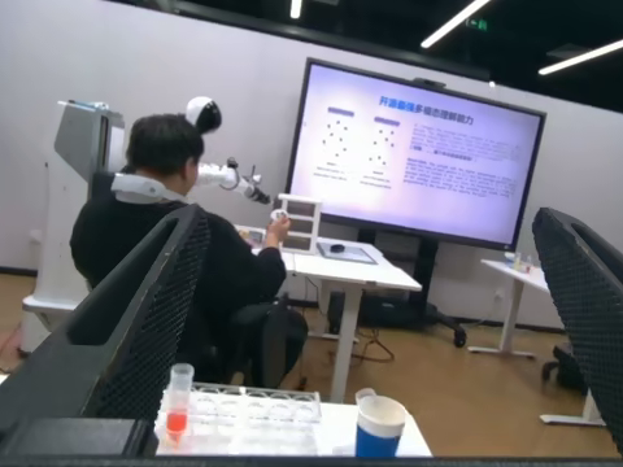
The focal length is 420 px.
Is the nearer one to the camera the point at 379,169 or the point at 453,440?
the point at 453,440

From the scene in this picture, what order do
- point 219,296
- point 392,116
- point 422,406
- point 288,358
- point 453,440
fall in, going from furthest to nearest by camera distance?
point 392,116 > point 422,406 > point 453,440 > point 288,358 > point 219,296

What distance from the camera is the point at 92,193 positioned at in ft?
7.041

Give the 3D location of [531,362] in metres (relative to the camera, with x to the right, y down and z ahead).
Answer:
(1.662, 0.974, 3.049)

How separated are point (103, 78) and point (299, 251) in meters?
2.202

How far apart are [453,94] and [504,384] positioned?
2099 mm

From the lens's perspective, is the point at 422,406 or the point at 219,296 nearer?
the point at 219,296

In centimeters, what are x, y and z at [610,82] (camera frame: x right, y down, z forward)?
(410.5, -207.6, 548.3)

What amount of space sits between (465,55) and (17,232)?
17.497ft

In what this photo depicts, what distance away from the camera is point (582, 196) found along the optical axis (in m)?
3.565

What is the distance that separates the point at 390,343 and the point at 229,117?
212.8 cm

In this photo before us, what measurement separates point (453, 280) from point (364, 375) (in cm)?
160.9

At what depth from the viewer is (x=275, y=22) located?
5163mm

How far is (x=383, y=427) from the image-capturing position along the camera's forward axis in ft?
1.947

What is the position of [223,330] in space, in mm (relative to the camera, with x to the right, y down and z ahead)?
(-272, 303, 1340)

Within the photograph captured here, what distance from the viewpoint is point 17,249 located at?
3475 millimetres

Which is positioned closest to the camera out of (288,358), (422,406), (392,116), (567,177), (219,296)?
(219,296)

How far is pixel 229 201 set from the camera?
350.3cm

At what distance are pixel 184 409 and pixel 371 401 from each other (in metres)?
0.279

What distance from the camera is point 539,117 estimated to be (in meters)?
3.173

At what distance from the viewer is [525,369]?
292.0cm

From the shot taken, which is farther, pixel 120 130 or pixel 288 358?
pixel 120 130

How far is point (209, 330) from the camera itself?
130.7cm
